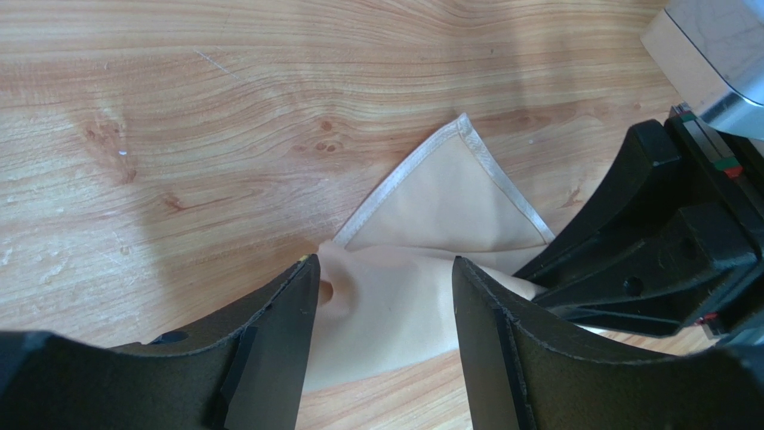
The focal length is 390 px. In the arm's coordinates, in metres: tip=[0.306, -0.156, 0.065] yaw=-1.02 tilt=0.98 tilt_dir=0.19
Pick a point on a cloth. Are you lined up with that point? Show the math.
Cloth: at (446, 209)
Where the gripper would land if lowered vertically: (347, 258)
Gap right in the image ≈ 0.070 m
Gap up in the image ≈ 0.026 m
Image right, in the arm's axes = (cos(yaw), sin(yaw)) = (cos(-1.02), sin(-1.02)) = (0.523, -0.852)
Image up, in the arm's axes = (-sin(yaw), cos(yaw)) = (0.852, 0.523)
Move = gap right * image right + gap up * image up = 0.070 * (0.523, -0.852) + 0.026 * (0.852, 0.523) = (0.059, -0.046) m
Goal = tip + move = (0.306, -0.156) + (0.059, -0.046) = (0.365, -0.202) m
Length of the move = sqrt(0.059^2 + (-0.046)^2) = 0.075 m
Lined up (within 0.02 m)? 0.075 >= 0.02, so no
